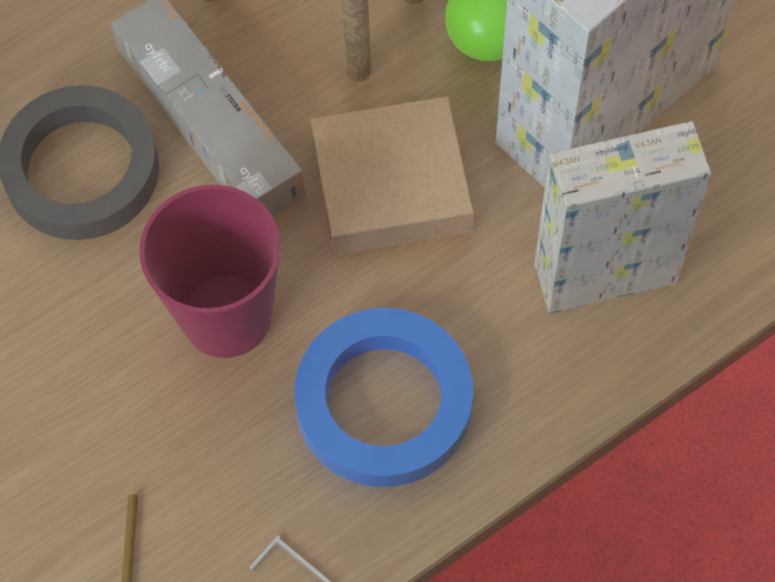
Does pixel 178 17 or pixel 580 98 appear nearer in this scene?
pixel 580 98

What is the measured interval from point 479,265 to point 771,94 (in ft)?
0.808

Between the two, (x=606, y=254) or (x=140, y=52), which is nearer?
(x=606, y=254)

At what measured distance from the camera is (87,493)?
1.188 metres

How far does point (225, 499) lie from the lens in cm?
118.5

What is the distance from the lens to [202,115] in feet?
4.114

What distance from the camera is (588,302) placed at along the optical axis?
1232 mm

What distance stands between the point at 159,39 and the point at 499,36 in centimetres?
23.7

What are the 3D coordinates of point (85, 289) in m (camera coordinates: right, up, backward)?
(-0.205, 0.001, -1.246)

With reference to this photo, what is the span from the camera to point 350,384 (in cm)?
121.6

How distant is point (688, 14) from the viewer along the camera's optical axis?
3.855 feet

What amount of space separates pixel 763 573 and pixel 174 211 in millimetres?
859

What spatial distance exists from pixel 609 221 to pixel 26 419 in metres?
0.405

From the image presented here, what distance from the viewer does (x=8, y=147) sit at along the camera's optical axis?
4.144ft

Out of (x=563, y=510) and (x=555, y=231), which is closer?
(x=555, y=231)

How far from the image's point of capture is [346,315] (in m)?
1.209

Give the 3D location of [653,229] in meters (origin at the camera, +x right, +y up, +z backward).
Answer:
(0.166, 0.038, -1.146)
